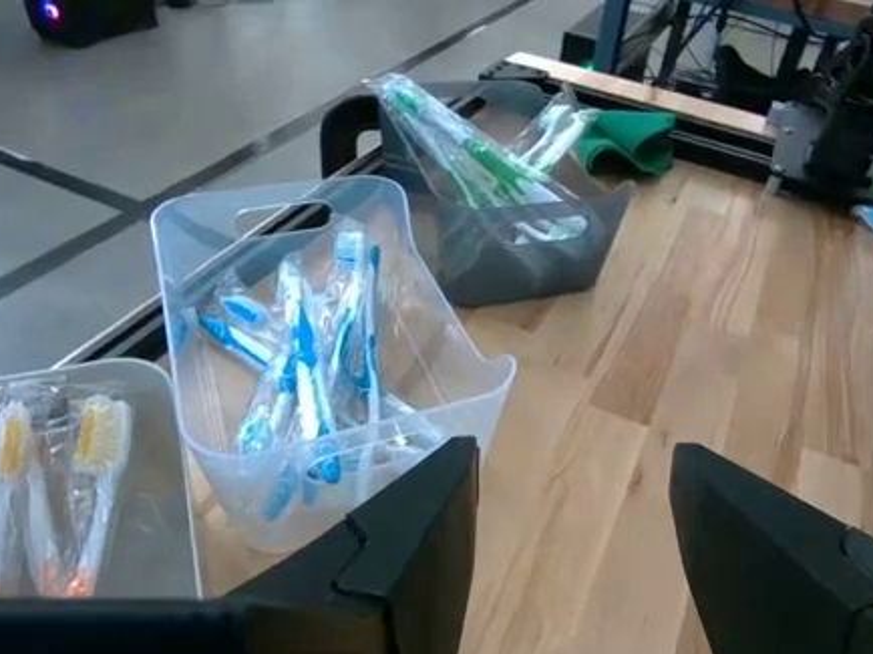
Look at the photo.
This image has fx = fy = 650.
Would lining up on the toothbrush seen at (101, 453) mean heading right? no
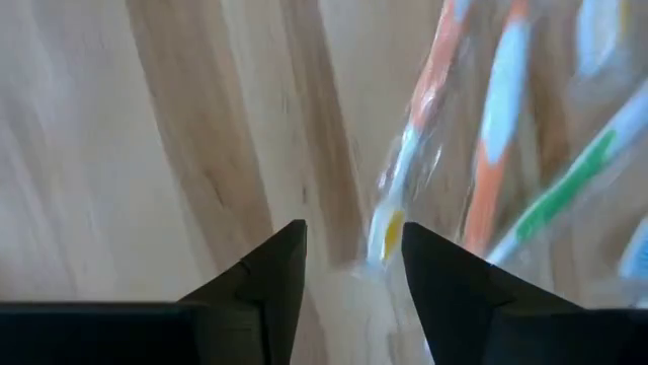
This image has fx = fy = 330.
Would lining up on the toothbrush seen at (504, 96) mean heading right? yes
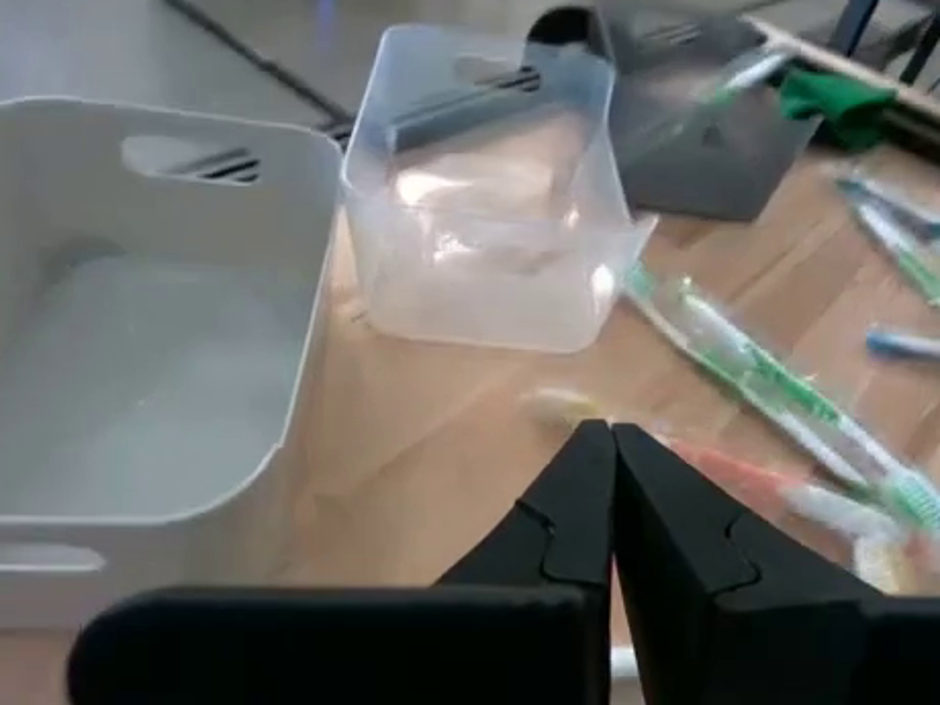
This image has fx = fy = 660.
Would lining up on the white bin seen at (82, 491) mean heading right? no
